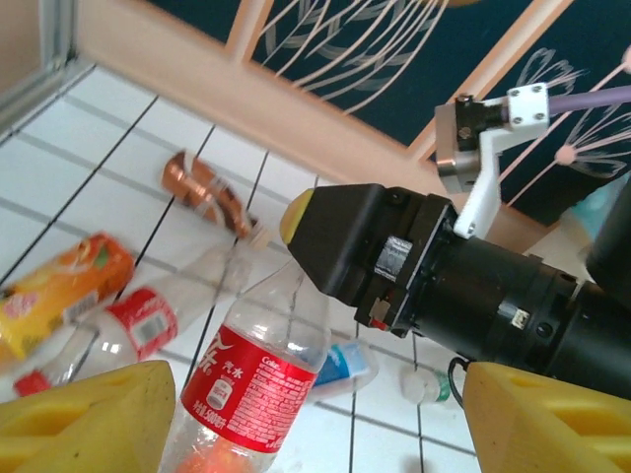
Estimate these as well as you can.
1. Rebuilding this photo as paper cutout layers, should the blue-labelled bottle at pixel <345, 360> be placed in front of the red label at pixel <254, 380>?
No.
2. By the rule that equal-sized things look smaller with distance, which of two equal-sized objects at these positions would seem smallest, the red label at pixel <254, 380> or the blue-labelled bottle at pixel <345, 360>?
The blue-labelled bottle.
